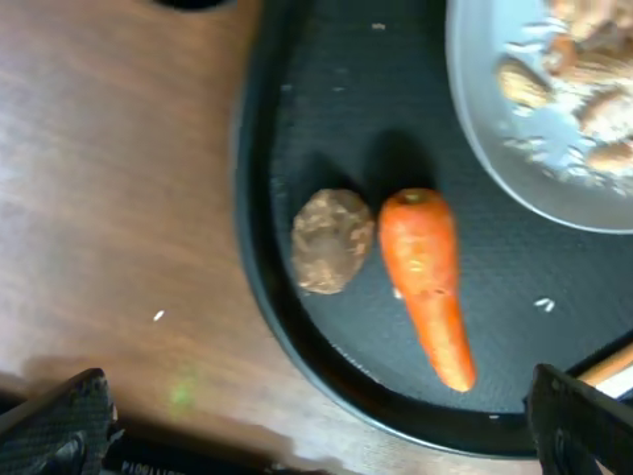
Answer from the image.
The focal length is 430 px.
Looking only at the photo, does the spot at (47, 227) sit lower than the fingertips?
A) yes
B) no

B

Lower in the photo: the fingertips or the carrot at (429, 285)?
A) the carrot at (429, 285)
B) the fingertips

B

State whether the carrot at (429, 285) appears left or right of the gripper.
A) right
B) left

A

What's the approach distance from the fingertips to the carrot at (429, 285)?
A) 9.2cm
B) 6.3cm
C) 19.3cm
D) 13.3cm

A

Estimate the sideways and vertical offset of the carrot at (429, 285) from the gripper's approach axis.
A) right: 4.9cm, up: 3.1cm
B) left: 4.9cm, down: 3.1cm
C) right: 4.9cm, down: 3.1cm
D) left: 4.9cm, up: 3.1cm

C

